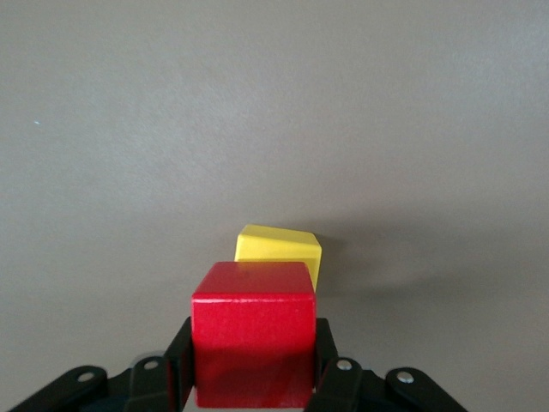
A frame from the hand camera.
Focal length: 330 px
1. Tell me the distance from the camera to the red block at 254,330. Round it.
Around 13cm.
2. Quick one: depth of the spot at pixel 149,81? Round it.
Around 23cm.
3. Figure out whether the spot at pixel 311,137 or the spot at pixel 401,377 is nearer the camera.
The spot at pixel 401,377.
4. the depth at the spot at pixel 78,135? Round it.
Around 23cm.
5. Please estimate how far the red block at 254,330 lies from the spot at pixel 78,135. Round it.
Around 19cm.
6. Depth to the spot at pixel 47,228, please. Round it.
Around 24cm.
7. What is the Euclidean distance between the spot at pixel 263,196 and the spot at pixel 47,228? Round it.
Around 16cm.
